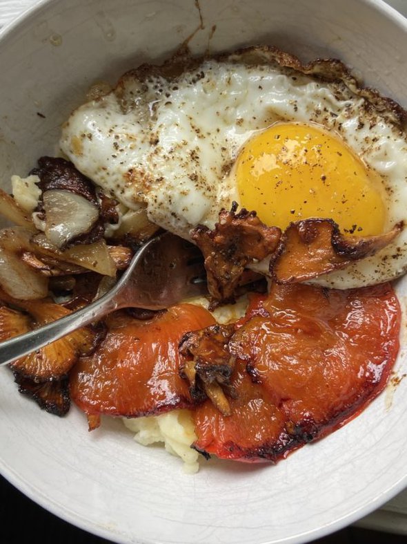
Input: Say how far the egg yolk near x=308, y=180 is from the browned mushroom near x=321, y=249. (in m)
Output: 0.019 m
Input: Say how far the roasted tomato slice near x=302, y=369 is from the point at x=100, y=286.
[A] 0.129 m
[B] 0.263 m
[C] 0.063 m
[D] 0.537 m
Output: C
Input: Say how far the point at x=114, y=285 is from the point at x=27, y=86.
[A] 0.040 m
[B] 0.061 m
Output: B
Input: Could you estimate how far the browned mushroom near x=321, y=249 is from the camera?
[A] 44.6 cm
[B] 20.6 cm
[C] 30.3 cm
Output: B
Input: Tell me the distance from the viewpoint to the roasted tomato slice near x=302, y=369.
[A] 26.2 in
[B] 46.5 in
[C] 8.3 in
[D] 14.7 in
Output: C
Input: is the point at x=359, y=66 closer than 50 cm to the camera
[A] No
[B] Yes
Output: B
